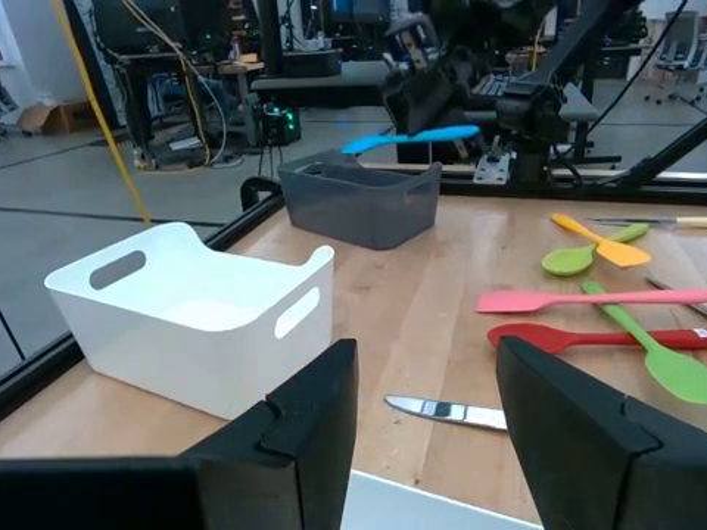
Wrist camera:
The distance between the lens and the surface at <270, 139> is 357.8 cm.
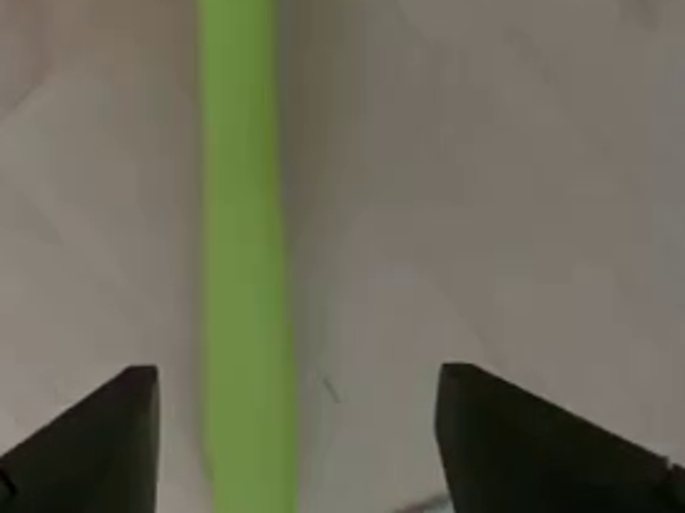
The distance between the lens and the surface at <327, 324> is 14.8 cm.
